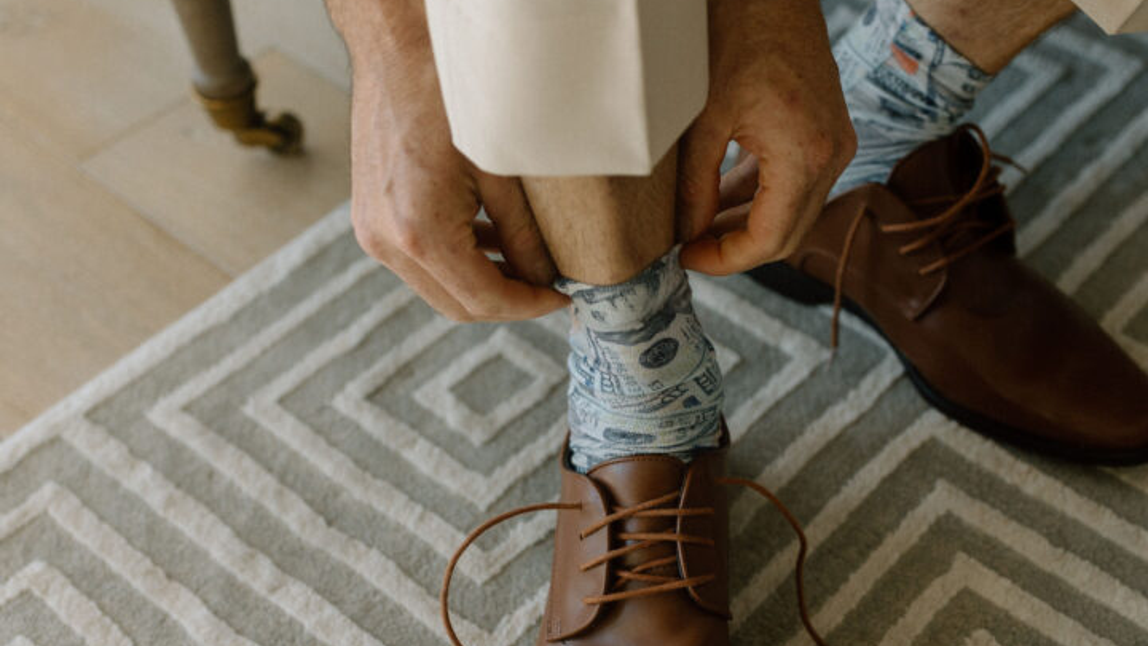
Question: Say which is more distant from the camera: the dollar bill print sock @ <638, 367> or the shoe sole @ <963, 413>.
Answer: The shoe sole

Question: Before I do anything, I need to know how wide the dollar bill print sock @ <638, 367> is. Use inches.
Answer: 3.6 inches

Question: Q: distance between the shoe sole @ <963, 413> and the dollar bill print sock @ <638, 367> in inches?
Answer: 9.8 inches

